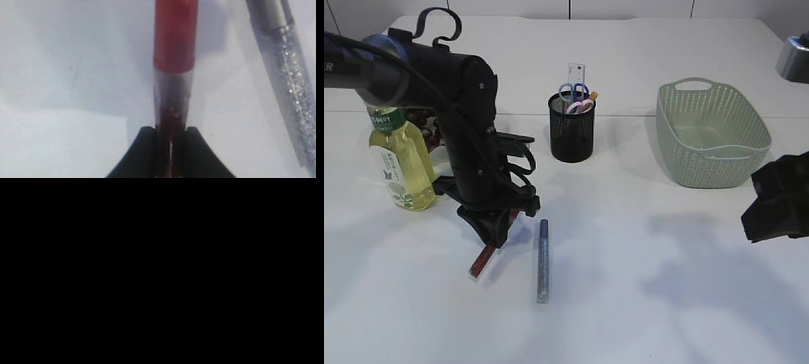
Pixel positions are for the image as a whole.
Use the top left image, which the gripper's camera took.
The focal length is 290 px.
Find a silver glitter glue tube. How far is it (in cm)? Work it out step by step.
Location: (284, 51)
Opposite edges: (267, 71), (305, 60)
Span in pixels = sqrt((305 - 267)^2 + (71 - 60)^2) = 40 px
Real span: about 1.8 cm
Distance from the camera = focal length * real span / span in pixels = 290 * 1.8 / 40 = 13.1 cm
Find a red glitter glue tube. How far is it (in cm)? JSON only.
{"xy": [176, 27], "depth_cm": 8.7}
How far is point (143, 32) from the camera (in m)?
0.127
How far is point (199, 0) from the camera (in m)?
0.124
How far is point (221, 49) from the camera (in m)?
0.134
